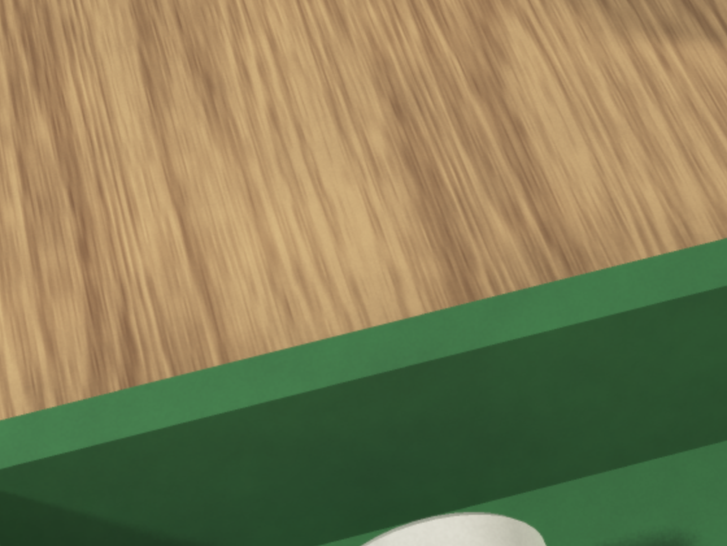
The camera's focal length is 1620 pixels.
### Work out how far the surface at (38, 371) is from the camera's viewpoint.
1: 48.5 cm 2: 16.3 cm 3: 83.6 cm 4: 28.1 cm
1: 48.5 cm

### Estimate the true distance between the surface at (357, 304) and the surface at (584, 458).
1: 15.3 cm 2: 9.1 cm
2: 9.1 cm

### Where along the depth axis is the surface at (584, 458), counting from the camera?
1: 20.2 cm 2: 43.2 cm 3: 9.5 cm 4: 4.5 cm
2: 43.2 cm

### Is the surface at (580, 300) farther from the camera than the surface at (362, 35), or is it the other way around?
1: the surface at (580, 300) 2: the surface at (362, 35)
2: the surface at (362, 35)

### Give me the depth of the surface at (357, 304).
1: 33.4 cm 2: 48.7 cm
2: 48.7 cm

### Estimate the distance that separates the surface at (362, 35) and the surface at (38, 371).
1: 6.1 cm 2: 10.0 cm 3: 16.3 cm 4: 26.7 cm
3: 16.3 cm

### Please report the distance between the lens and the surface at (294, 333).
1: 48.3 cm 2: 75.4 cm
1: 48.3 cm

